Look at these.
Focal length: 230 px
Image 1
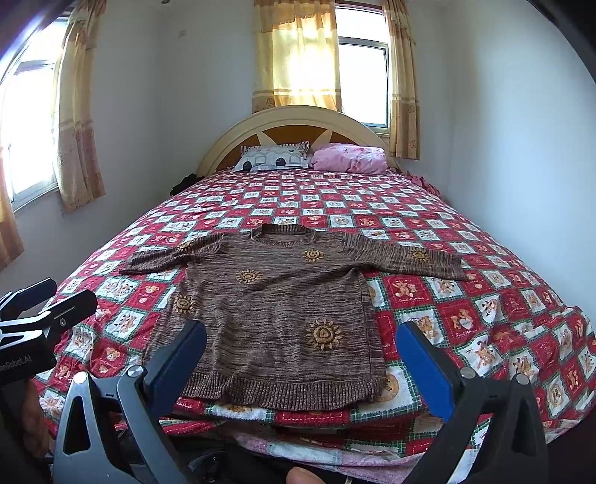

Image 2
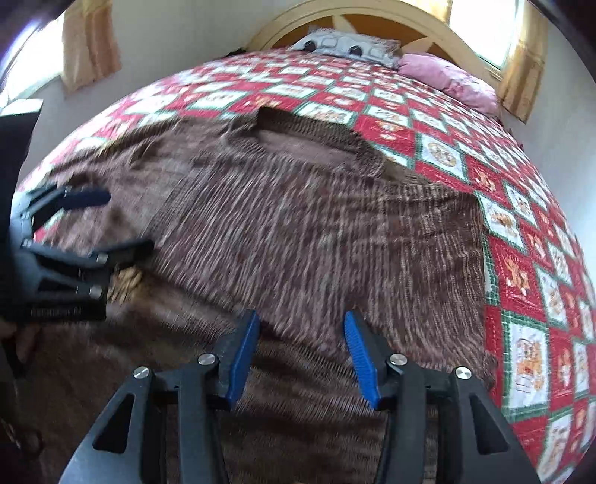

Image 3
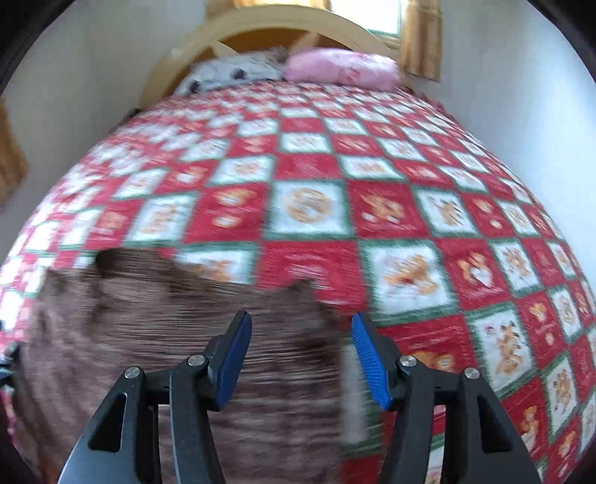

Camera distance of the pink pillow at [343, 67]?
Approximately 2.6 ft.

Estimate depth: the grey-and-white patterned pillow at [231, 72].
Approximately 2.9 ft.

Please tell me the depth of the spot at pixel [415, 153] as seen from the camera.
Approximately 1.2 ft.

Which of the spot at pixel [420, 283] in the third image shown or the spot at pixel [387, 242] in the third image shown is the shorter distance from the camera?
The spot at pixel [420, 283] in the third image shown.

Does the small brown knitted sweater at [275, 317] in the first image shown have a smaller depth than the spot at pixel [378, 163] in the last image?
No.

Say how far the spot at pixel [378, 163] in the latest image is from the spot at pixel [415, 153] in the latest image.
Approximately 0.4 ft.

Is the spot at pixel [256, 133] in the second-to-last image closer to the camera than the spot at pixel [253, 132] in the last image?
Yes.

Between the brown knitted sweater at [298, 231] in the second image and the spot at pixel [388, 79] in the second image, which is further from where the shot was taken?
The spot at pixel [388, 79] in the second image.

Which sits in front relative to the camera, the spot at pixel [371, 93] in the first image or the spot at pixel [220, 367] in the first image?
The spot at pixel [220, 367] in the first image.

